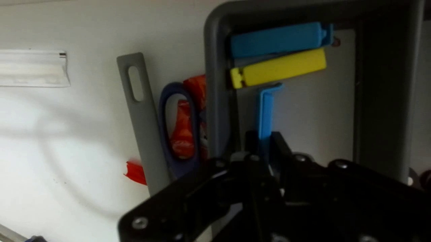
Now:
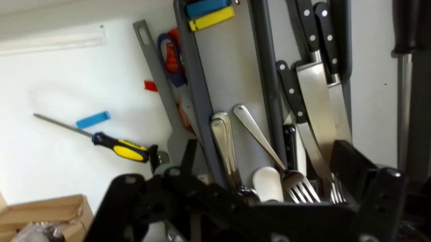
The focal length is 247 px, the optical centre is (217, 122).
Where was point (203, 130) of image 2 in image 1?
out of view
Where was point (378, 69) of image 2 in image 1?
out of view
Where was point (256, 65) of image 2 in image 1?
hidden
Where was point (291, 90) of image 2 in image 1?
hidden
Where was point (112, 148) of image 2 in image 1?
out of view
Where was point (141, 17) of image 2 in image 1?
[137, 47]
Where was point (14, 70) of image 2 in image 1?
out of view
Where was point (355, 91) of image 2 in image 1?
out of view
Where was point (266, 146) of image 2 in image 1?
out of view
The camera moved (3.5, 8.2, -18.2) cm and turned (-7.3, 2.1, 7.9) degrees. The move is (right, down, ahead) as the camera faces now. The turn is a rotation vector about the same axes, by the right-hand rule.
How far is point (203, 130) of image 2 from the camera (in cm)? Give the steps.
In image 1: out of view, so can't triangulate
Depth by eye: about 37.2 cm
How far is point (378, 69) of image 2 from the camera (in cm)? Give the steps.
In image 1: out of view, so can't triangulate
Depth by eye: about 37.6 cm
